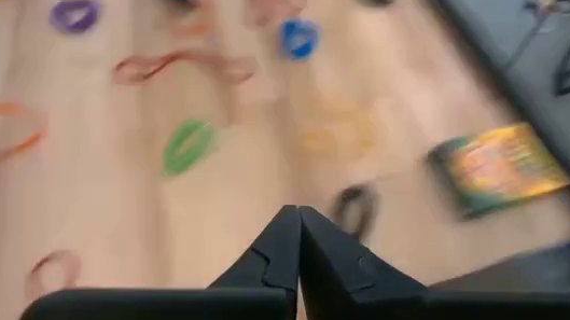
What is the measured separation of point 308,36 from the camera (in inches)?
16.34

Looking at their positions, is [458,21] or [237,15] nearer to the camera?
[237,15]

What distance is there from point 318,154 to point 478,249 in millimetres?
167

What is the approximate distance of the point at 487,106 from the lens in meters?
0.408

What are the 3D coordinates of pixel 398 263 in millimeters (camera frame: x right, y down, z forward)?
(96, 88, 300)

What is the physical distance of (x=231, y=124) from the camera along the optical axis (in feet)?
1.140

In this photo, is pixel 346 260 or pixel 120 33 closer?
pixel 346 260

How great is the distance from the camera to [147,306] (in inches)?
1.35

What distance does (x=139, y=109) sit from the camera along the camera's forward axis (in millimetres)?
341

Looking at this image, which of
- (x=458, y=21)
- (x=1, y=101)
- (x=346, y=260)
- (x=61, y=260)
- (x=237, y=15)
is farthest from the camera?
(x=458, y=21)

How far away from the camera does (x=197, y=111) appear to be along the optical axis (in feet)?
1.146

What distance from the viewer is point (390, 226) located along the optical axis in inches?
12.43

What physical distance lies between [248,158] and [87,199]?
0.144 meters

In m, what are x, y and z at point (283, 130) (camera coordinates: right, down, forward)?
(-0.002, -0.029, 0.352)

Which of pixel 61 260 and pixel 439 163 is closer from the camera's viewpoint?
pixel 61 260

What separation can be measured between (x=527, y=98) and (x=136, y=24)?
1.491 ft

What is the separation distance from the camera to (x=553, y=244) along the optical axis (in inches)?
12.97

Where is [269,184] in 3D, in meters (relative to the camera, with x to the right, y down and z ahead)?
(-0.014, 0.023, 0.320)

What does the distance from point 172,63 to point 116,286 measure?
0.767ft

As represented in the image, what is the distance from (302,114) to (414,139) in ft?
0.394

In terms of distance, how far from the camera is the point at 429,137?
1.224 ft

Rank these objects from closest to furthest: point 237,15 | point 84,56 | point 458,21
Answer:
point 84,56 < point 237,15 < point 458,21

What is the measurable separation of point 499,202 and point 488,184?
0.68 inches
